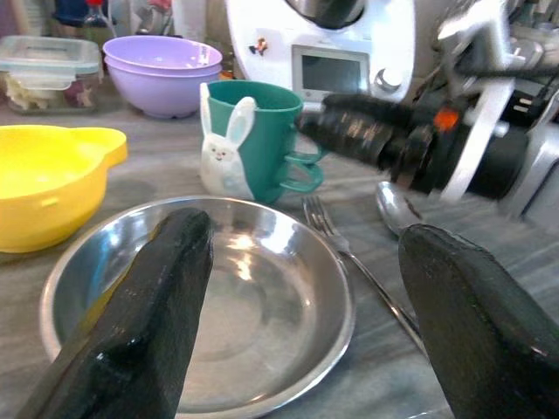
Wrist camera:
need distance the surface at (356, 386) to the surface at (448, 48)
Report lengths in inches. Tell me briefly.
Close to 7.1 inches.
Is the surface at (448, 48) or the surface at (3, 262) the nearer one? Tell me briefly.
The surface at (448, 48) is nearer.
Distance of the surface at (47, 297) relative to the surface at (168, 223) in inches? Tell me briefly.
Close to 4.9 inches.
